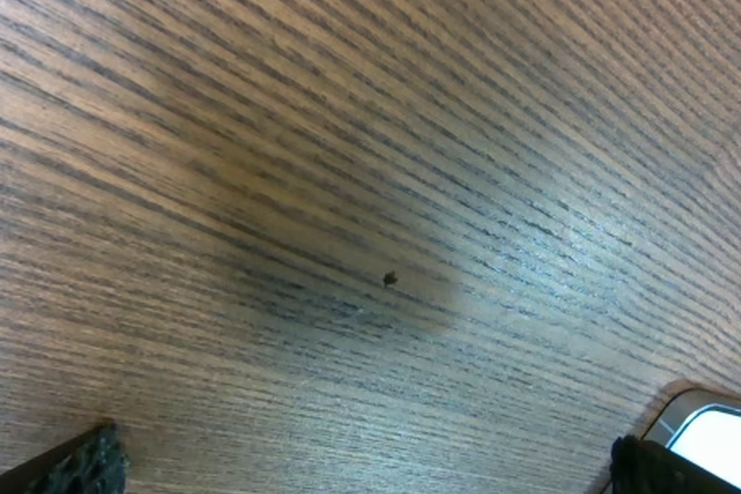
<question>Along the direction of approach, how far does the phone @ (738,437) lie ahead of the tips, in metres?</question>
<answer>0.053 metres</answer>
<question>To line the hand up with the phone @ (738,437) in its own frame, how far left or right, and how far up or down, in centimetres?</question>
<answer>right by 11.2 centimetres, down by 4.4 centimetres</answer>
